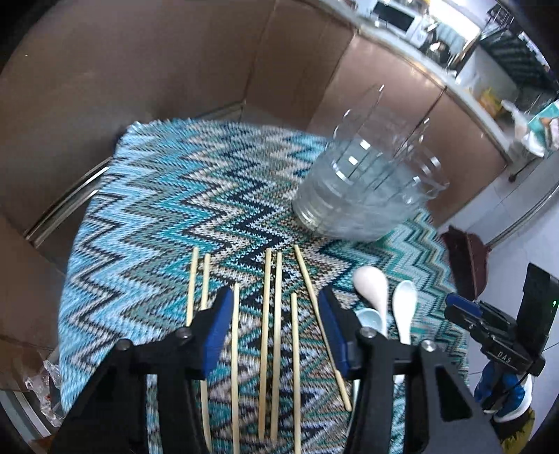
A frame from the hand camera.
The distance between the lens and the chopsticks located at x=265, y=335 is 0.18 m.
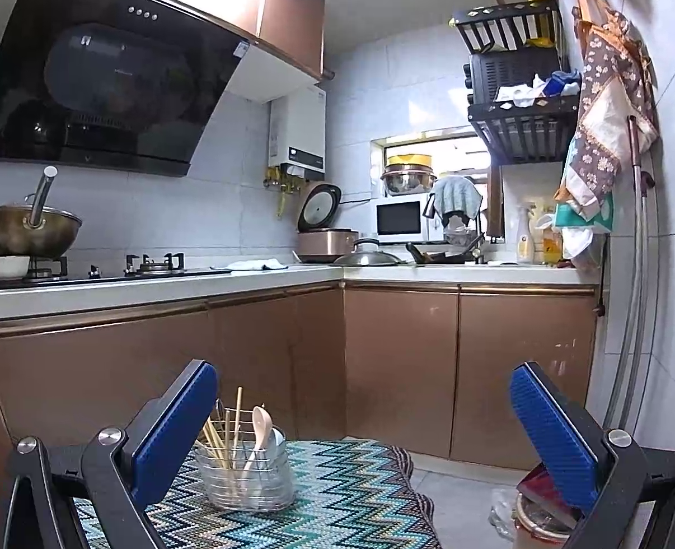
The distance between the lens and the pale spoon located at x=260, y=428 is 0.47 m.
